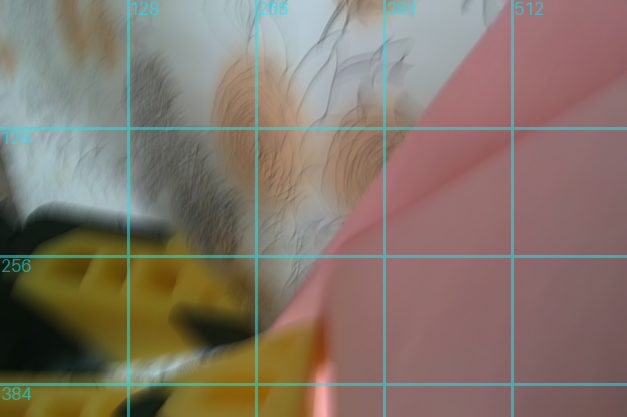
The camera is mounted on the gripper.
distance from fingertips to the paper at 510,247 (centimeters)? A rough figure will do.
5 centimetres
